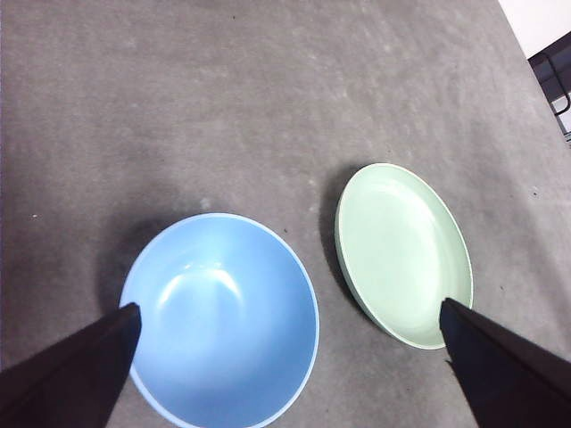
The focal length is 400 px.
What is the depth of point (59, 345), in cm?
9.5
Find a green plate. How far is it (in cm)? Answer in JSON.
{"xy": [399, 241], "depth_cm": 45.5}
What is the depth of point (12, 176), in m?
0.266
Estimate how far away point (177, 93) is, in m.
0.363
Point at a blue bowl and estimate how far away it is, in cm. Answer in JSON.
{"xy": [223, 292], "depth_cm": 31.3}
